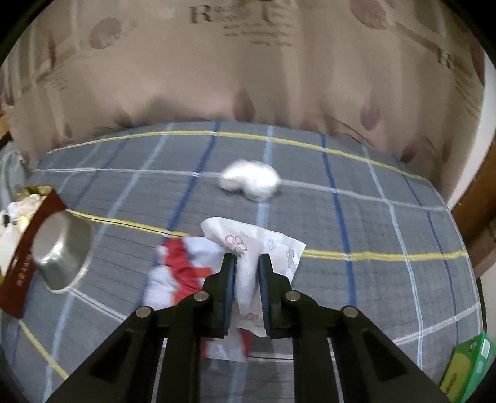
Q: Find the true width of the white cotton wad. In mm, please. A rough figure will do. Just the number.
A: 46
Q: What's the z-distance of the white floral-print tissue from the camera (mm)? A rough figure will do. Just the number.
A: 128
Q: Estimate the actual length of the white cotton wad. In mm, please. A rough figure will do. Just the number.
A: 71
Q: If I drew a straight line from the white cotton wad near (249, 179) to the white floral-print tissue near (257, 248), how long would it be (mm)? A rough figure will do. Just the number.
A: 121
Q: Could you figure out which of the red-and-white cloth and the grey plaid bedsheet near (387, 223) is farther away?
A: grey plaid bedsheet
